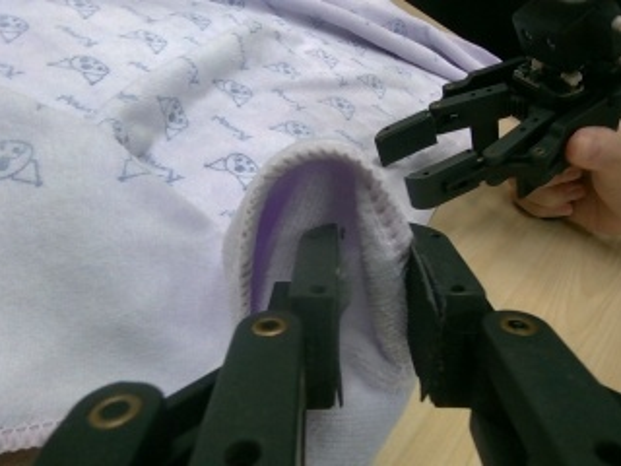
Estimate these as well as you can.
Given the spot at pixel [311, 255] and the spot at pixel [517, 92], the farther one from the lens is the spot at pixel [517, 92].
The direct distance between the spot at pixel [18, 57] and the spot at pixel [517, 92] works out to 29.3cm.
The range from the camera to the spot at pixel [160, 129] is 23.9cm.
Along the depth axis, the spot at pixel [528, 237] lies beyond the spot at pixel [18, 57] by 4.1cm.
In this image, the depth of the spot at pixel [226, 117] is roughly 26.0cm.
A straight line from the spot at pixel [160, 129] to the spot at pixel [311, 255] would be 18.2cm long.
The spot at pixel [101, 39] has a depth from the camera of 28.1cm.
